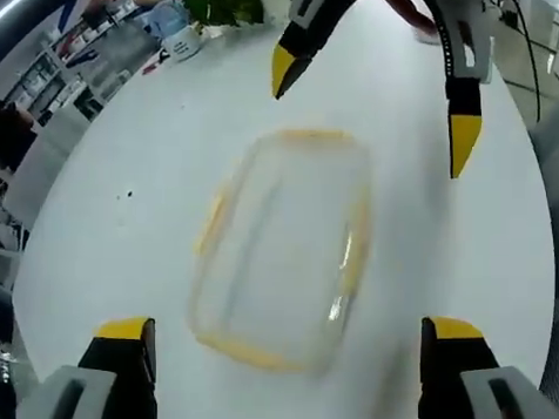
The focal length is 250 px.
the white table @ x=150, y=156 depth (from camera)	15.5 inches
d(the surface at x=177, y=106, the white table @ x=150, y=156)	5.3 inches
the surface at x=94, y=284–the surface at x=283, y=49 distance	15.9 inches
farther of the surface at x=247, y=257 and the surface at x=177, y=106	The surface at x=177, y=106
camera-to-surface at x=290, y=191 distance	10.4 inches
